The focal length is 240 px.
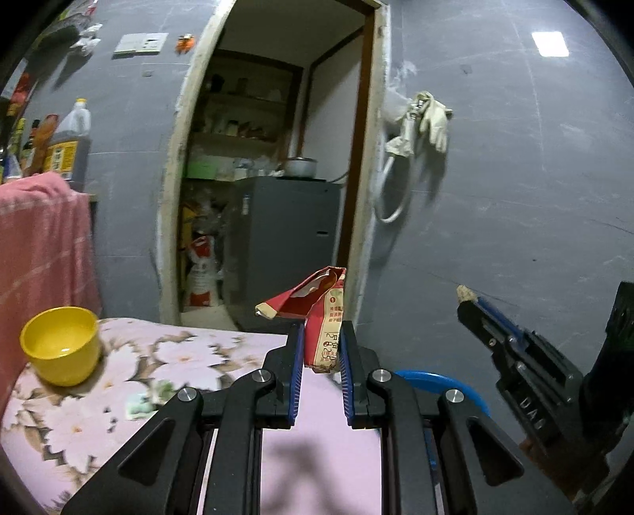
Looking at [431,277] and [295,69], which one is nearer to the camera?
[431,277]

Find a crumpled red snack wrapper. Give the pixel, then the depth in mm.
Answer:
(323, 312), 119 mm

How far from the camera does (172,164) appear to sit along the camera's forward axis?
1.788ft

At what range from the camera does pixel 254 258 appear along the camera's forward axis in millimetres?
1105

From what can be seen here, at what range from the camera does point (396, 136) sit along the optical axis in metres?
0.82

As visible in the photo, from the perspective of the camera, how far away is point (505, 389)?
85 millimetres

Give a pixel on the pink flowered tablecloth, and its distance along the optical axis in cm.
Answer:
[166,364], 25.0 cm

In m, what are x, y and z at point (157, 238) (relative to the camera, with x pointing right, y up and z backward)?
(-0.453, 0.081, -0.573)

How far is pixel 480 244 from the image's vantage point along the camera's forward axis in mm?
626

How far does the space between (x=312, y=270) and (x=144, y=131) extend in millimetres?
1021

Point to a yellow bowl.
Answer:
(61, 344)

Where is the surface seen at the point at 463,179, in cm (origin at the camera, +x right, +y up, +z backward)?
(47.7, 28.8, -66.1)

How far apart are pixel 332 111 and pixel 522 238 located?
54.05 inches

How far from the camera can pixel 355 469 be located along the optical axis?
170 mm

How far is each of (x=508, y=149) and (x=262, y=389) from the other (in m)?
0.83

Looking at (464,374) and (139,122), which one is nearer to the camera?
(139,122)

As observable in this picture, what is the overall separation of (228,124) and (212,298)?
1.36m

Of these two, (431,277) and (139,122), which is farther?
(431,277)

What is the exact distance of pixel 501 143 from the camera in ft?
1.68

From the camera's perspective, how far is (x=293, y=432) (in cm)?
20.6

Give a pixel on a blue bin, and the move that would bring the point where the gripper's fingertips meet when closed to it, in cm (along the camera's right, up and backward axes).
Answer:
[440,382], offset (26.8, -21.8, -31.1)
